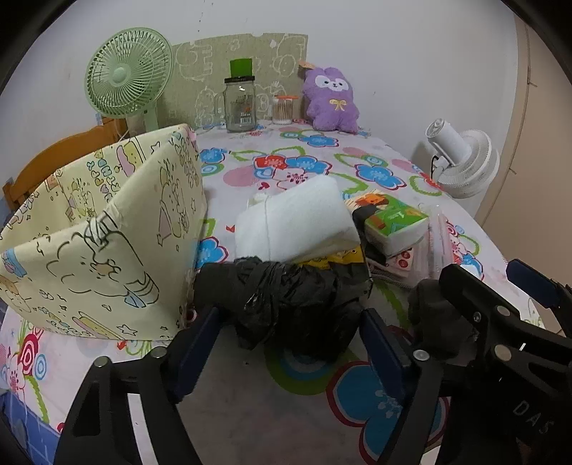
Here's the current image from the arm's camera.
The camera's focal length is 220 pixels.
Prompt: What's the distance from my viewpoint to the surface at column 191, row 310?
Response: 14.1 cm

Prompt: Estimate the distance from the camera to the surface at column 325, row 202.
Response: 14.8 cm

Prompt: How far is the surface at column 436, row 222 from where the picture was taken?
Response: 18.1 cm

Prompt: Tell me which of the surface at column 414, row 190 and the surface at column 433, row 169 is more distant from the lens.
Response: the surface at column 433, row 169

Prompt: Looking at this photo, is the surface at column 409, row 362 or the surface at column 338, row 165 farther from where the picture was taken?
Response: the surface at column 338, row 165

